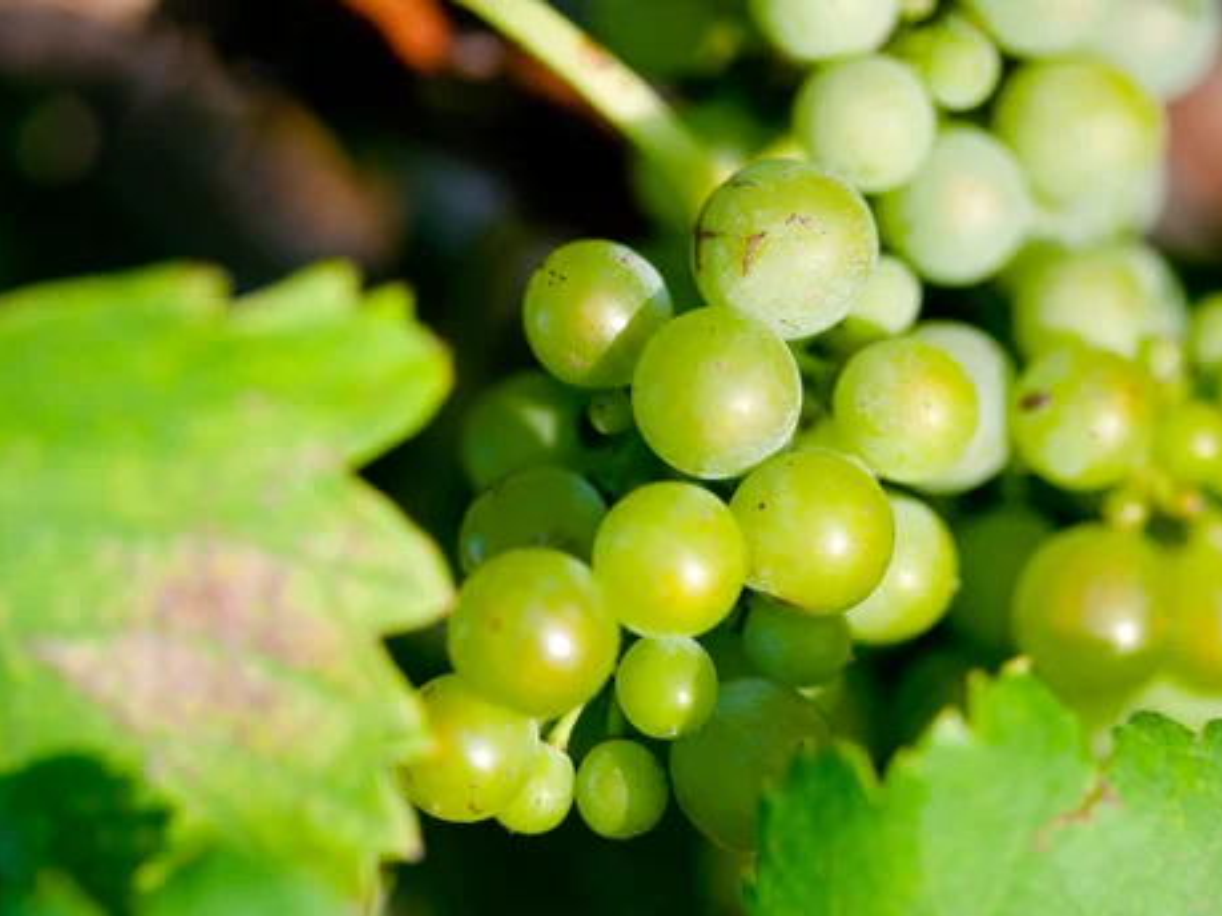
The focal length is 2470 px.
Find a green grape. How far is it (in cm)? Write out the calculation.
Position in the image: (786, 246)
Edges: (696, 230), (877, 262)
Size in pixels = √((877 − 696)² + (262 − 230)²) = 184 px
Actual size ≈ 1.4 cm
Depth = focal length × actual size ÷ size in pixels = 2470 × 1.4 ÷ 184 = 18.8 cm
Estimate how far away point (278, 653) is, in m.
0.175
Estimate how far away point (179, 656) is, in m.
0.174
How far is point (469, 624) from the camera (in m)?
0.183
